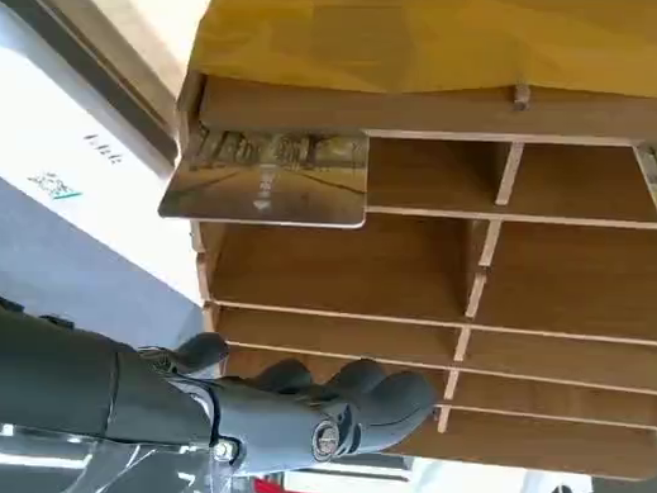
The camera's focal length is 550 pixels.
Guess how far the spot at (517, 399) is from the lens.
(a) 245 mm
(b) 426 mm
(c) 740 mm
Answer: a
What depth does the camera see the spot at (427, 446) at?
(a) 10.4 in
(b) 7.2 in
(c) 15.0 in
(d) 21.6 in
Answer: a
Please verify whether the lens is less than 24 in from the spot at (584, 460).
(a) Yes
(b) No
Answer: a
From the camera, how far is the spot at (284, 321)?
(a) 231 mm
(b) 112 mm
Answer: a
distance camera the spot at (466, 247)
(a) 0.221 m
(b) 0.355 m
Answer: a
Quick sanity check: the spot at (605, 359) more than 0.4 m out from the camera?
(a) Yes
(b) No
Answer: b
